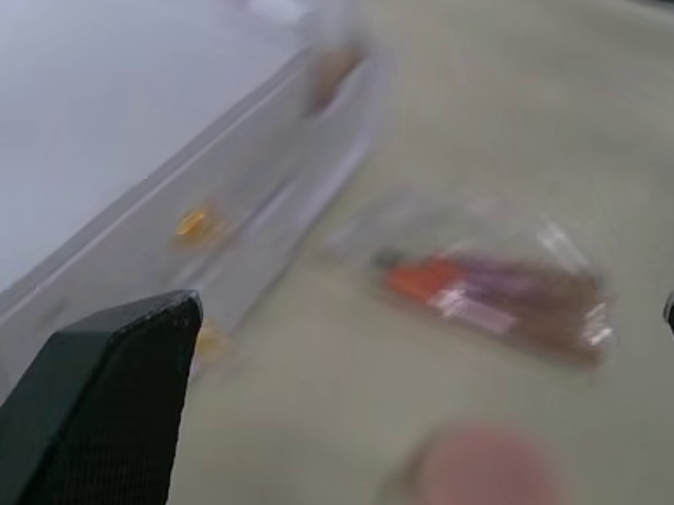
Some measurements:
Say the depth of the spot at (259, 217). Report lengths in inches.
10.4 in
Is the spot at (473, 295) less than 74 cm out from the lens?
yes
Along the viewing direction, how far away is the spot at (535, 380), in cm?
30.1 cm
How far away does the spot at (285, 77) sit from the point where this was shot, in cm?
23.9 cm
